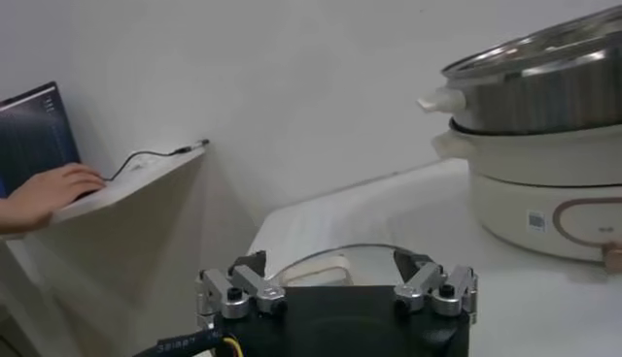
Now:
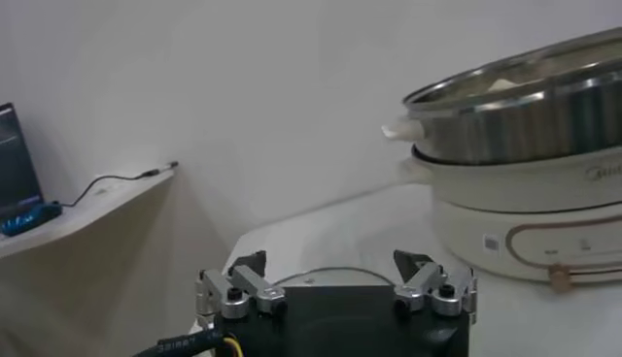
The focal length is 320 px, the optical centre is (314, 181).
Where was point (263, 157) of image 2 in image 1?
[293, 135]
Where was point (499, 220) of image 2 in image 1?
[546, 195]
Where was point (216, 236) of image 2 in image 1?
[245, 213]
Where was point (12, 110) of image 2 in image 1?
[55, 89]
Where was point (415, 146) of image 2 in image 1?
[453, 120]
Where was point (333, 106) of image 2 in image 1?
[365, 82]
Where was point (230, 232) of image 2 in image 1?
[259, 210]
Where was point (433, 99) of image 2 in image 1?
[476, 66]
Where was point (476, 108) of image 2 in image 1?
[525, 72]
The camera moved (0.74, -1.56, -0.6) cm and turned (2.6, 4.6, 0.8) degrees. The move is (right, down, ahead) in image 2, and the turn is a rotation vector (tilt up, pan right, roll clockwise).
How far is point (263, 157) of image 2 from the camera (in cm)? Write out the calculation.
Match in image 1: (293, 135)
Lens distortion: small
Without the rotation = (293, 135) rotated by (-2.6, -4.6, -0.8) degrees = (267, 150)
Disparity in y = 150 − 157 = -7 px, too small to triangulate
Estimated depth ≈ 75.2 cm
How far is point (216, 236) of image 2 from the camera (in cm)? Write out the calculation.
Match in image 1: (245, 213)
Lens distortion: small
Without the rotation = (245, 213) rotated by (-2.6, -4.6, -0.8) degrees = (218, 230)
Disparity in y = 230 − 236 = -6 px, too small to triangulate
Estimated depth ≈ 80.8 cm
